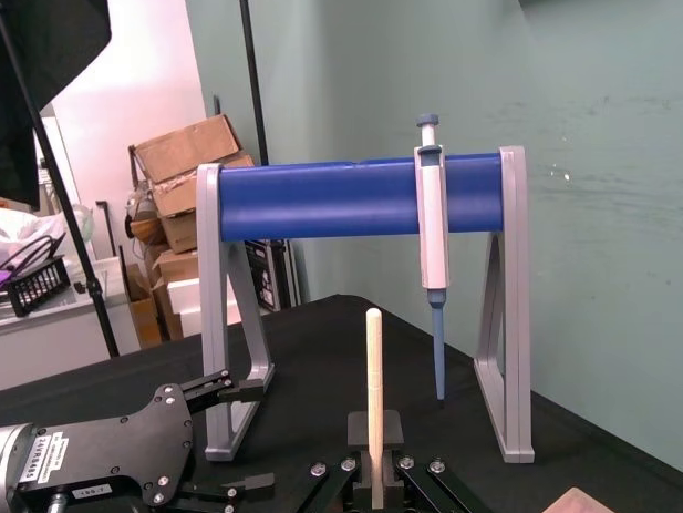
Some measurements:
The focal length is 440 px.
Operator: Does the point at 622,48 lie farther from the camera than the point at 601,298?
Robot: no
Operator: How much farther than the point at 428,229 is the point at 317,160 from the camera? A rough figure will do. Write numbers in words.
Robot: one hundred five centimetres
Operator: Which one's further back, the point at 178,71 or the point at 370,116?
Robot: the point at 178,71
Operator: Range to the point at 100,214? A rough figure will do. Write numbers in words.
Robot: two hundred thirty centimetres
Operator: Work out how far the point at 370,116 is from the point at 317,160. A rough figure will do. Write numbers in words.
Robot: thirty-three centimetres
Operator: How far off is the point at 622,48 from the point at 428,229? A rough figure will do. Write numbers in words.
Robot: forty-six centimetres
